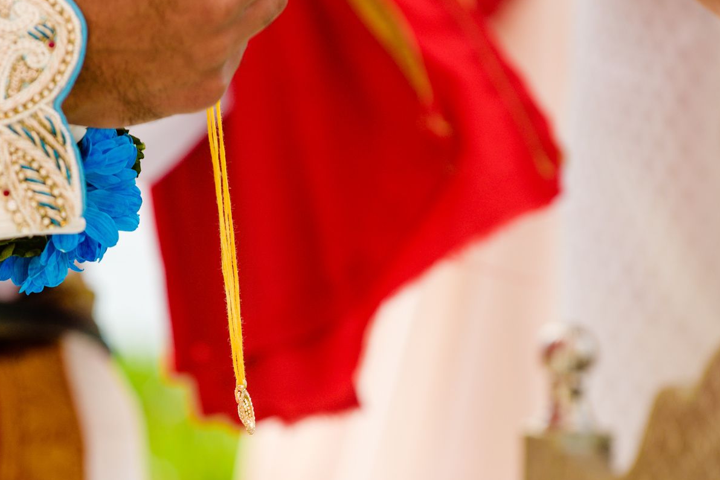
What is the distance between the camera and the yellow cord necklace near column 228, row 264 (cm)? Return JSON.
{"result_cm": 100.7}

